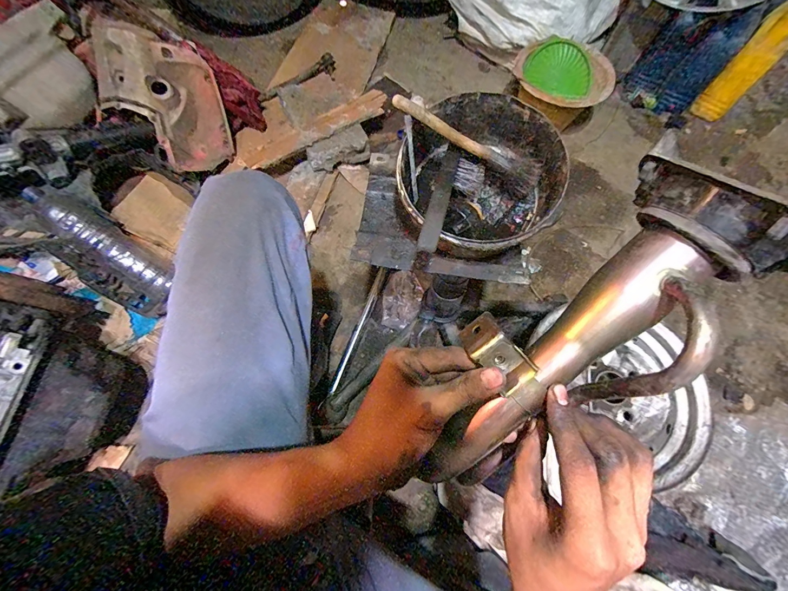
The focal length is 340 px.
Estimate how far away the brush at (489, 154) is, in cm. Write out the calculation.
Edges: (394, 95), (534, 186)
Actual span across the view: about 20.4 cm
Span in pixels = sqrt((534 - 394)^2 + (186 - 95)^2) = 167 px
Distance from the camera = focal length * actual span / span in pixels = 340 * 20.4 / 167 = 41.5 cm
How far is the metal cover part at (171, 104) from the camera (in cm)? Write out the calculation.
Edges: (90, 33), (235, 151)
Actual span across the view: about 45.4 cm
Span in pixels = sqrt((235 - 90)^2 + (151 - 33)^2) = 187 px
Distance from the camera = focal length * actual span / span in pixels = 340 * 45.4 / 187 = 82.5 cm
